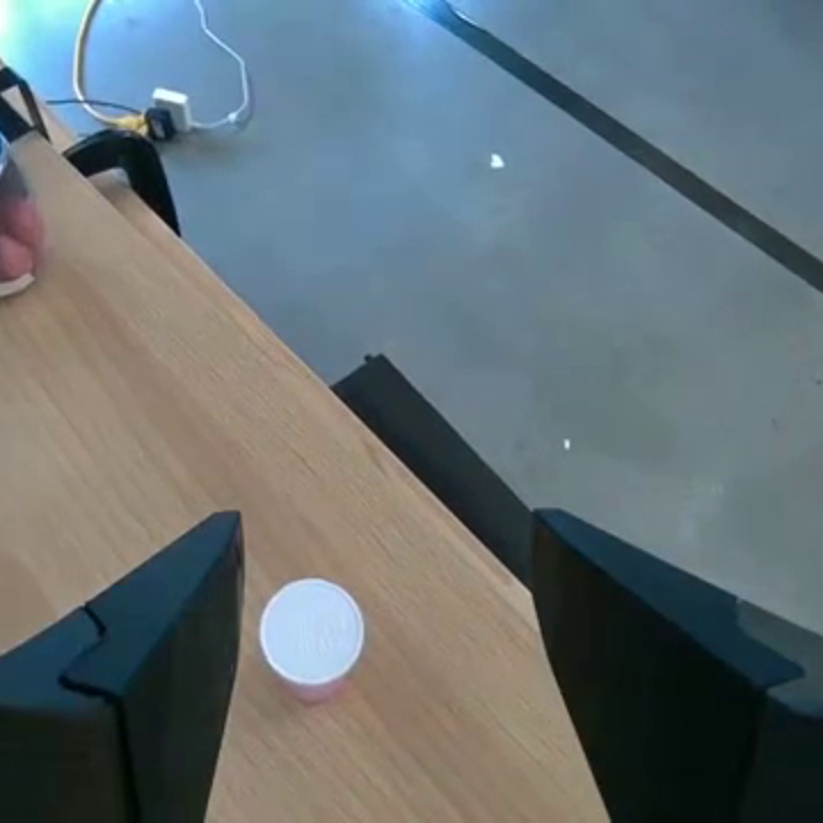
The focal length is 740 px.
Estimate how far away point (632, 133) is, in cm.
172.9
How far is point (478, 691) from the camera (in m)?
0.238
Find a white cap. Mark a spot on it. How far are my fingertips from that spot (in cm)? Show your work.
Where the fingertips would meet: at (401, 539), depth ≈ 10.9 cm
White cap: at (314, 634), depth ≈ 18.5 cm
Forward = object depth − fingertip depth = 18.5 − 10.9 = 7.6 cm
Right of the fingertips ≈ -1.4 cm
Down from the fingertips ≈ 3.7 cm
Distance = √(forward² + right² + down²) = √(7.6² + (-1.4)² + 3.7²) = 8.6 cm
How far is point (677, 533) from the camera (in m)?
1.281
